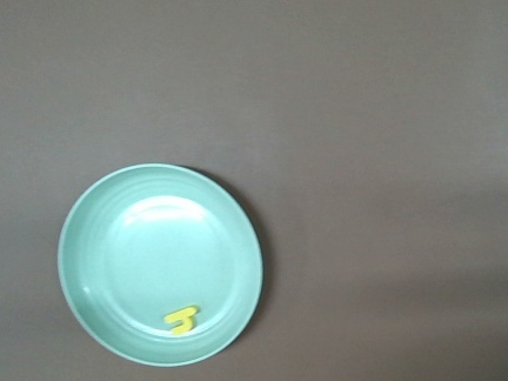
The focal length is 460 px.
The real-world width of the green plate is close to 7.9 in.
From the viewpoint of this photo, the green plate is 18.2 in away.
